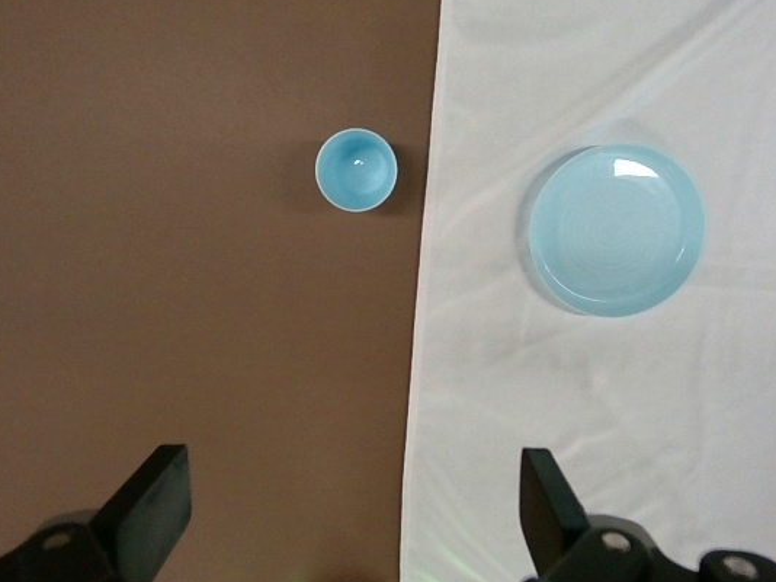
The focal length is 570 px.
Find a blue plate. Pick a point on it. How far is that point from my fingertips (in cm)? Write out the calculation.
Where the fingertips would meet: at (354, 479), depth ~ 16.4 cm
Blue plate: at (615, 227), depth ~ 60.7 cm
Forward = object depth - fingertip depth = 60.7 - 16.4 = 44.3 cm
Right of the fingertips ~ 25.4 cm
Down from the fingertips ~ -10.4 cm
Straight-line distance = sqrt(forward**2 + right**2 + down**2) = sqrt(44.3**2 + 25.4**2 + (-10.4)**2) = 52.1 cm
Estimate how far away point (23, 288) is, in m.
0.64
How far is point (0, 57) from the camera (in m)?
0.60
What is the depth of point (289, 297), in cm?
63.7
